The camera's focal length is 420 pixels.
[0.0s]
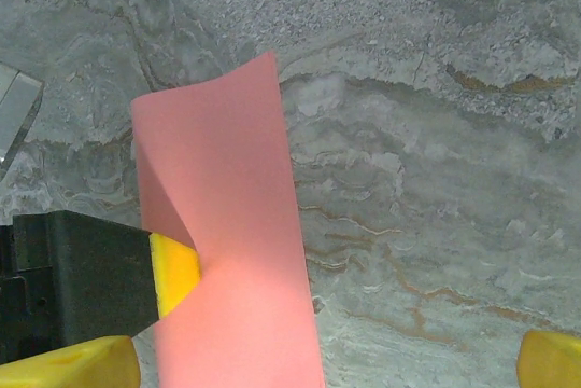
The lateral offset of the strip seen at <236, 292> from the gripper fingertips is 4.3 centimeters to the left.
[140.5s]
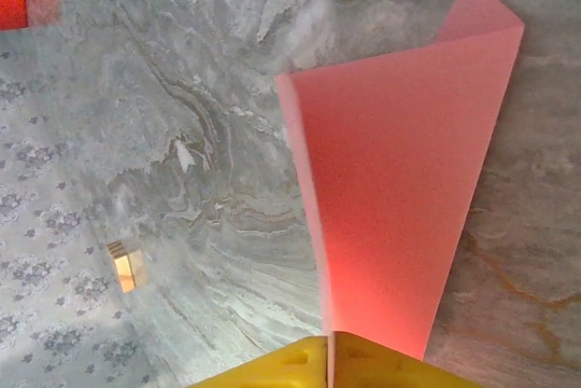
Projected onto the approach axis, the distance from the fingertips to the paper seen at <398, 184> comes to 2.2 centimeters.
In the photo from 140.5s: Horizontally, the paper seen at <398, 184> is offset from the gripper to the right.
